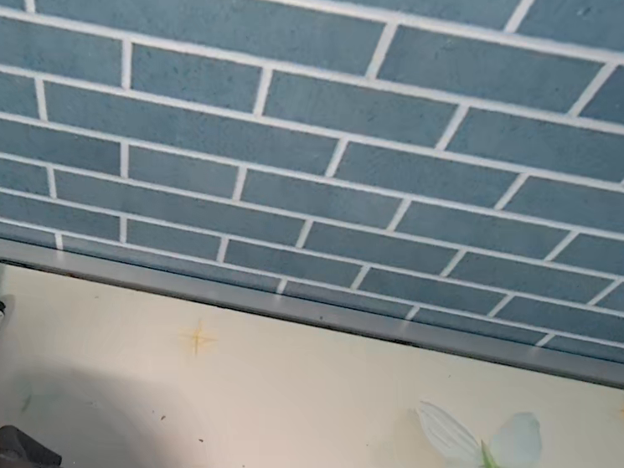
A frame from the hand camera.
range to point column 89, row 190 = 45.5 cm.
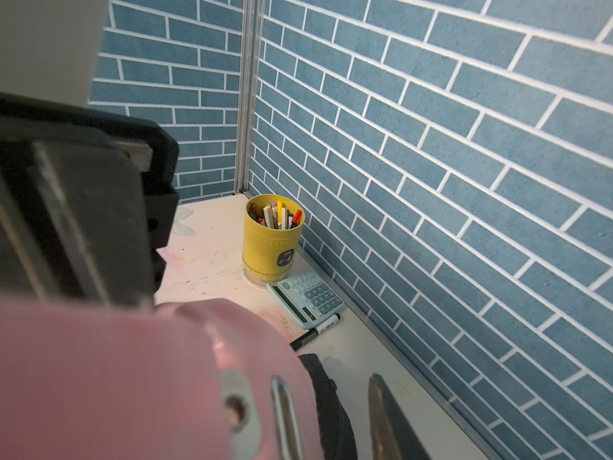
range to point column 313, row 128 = 58.6 cm.
